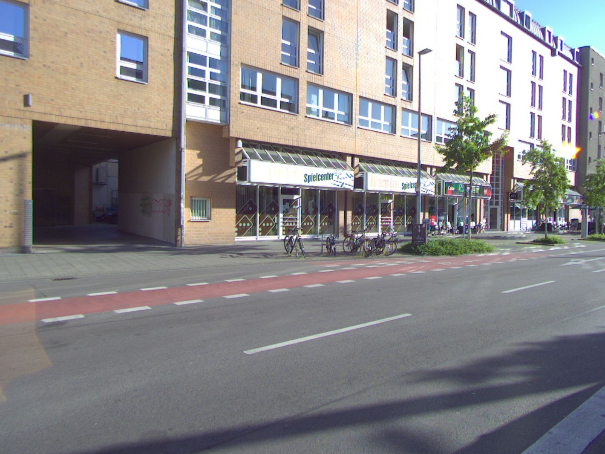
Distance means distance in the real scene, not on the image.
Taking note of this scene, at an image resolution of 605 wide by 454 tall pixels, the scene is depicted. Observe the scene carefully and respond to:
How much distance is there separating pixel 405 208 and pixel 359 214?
442 cm

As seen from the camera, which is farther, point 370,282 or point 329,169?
point 329,169

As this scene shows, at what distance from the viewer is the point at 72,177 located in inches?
1165

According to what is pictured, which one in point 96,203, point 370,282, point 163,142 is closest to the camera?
point 370,282

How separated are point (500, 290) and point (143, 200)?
17.0 metres

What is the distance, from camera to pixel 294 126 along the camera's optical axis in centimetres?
2099

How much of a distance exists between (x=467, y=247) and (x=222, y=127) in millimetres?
12345

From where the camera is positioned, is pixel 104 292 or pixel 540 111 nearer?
pixel 104 292

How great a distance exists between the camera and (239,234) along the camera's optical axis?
67.0 ft

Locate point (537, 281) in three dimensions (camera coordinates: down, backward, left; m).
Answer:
(1.24, -9.78, -5.50)

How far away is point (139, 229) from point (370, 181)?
12573 mm

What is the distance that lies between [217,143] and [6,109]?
783 centimetres

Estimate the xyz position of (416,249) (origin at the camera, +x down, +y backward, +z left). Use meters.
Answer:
(0.94, -18.16, -4.91)

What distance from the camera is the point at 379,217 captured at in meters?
26.6

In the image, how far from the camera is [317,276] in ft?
35.7

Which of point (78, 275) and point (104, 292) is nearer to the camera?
point (104, 292)

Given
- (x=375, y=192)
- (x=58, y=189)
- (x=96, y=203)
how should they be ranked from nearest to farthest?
(x=375, y=192) < (x=58, y=189) < (x=96, y=203)

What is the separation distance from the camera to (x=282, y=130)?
20.5 metres

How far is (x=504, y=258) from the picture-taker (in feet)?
51.4

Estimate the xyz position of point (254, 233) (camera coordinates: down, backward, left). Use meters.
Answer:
(0.30, -21.15, 2.38)

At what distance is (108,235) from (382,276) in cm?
1446

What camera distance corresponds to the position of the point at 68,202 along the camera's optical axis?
29711mm

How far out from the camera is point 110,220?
32896 mm
